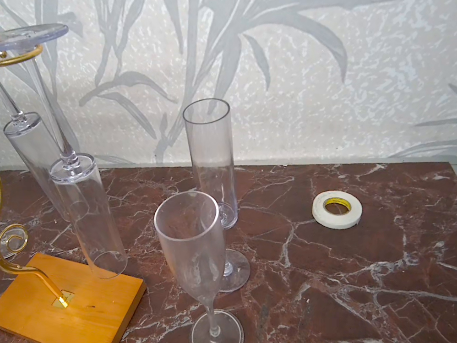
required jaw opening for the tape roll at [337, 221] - 8 cm
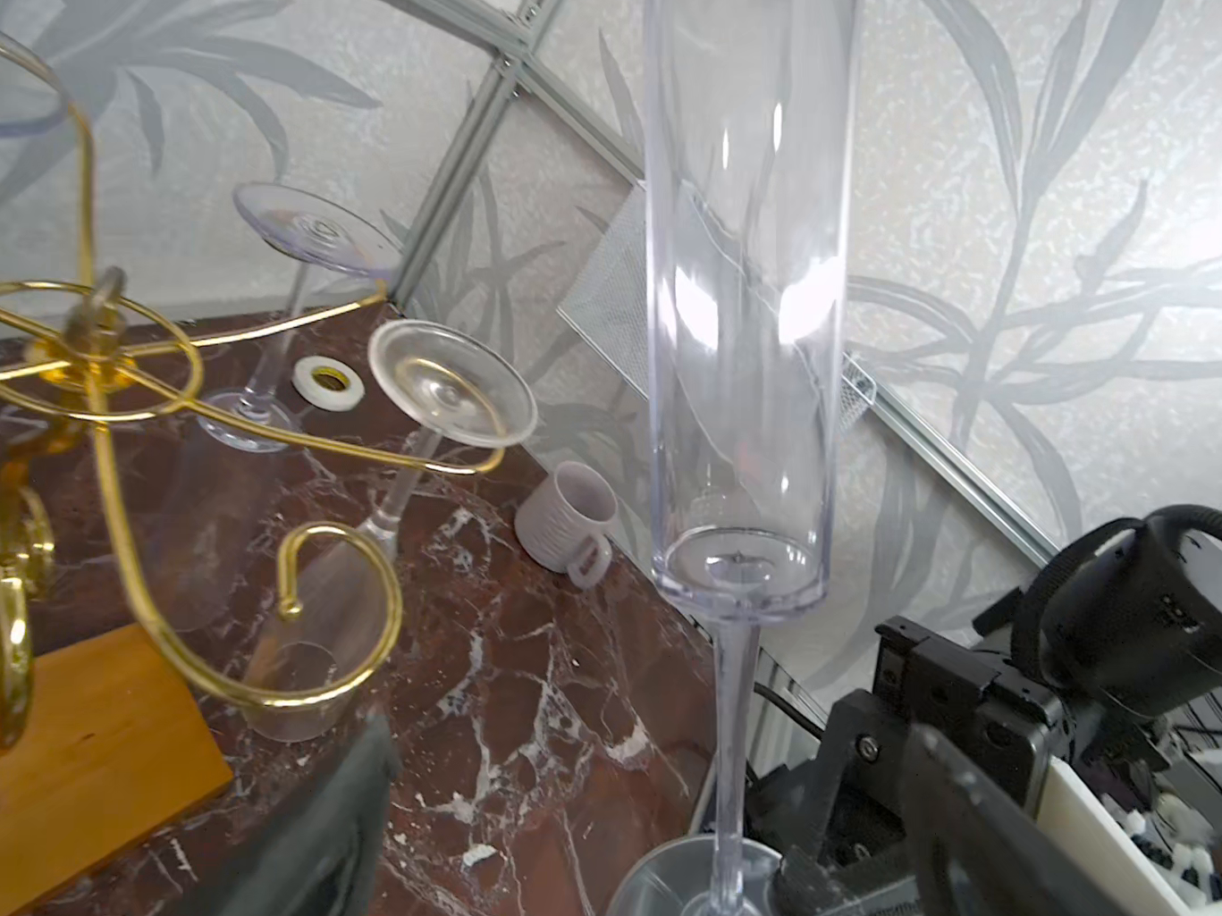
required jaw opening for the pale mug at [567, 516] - 11 cm
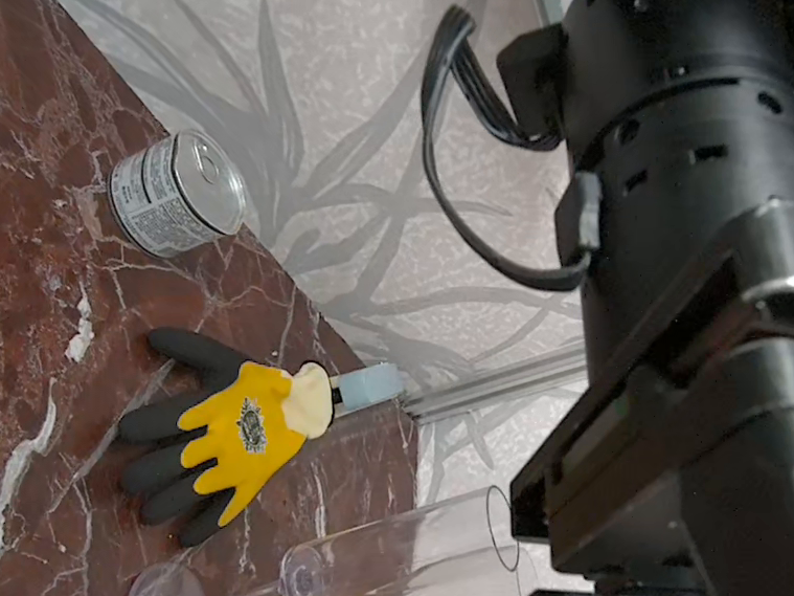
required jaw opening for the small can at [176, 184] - 10 cm
